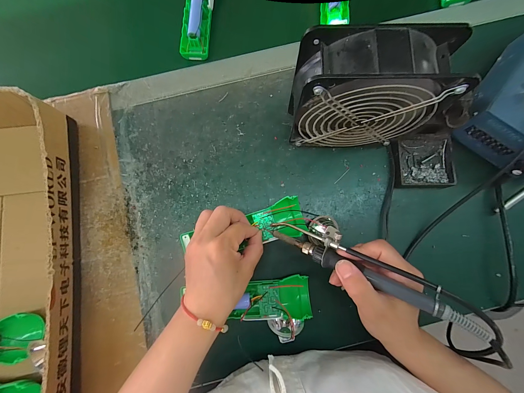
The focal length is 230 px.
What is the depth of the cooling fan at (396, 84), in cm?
25.7
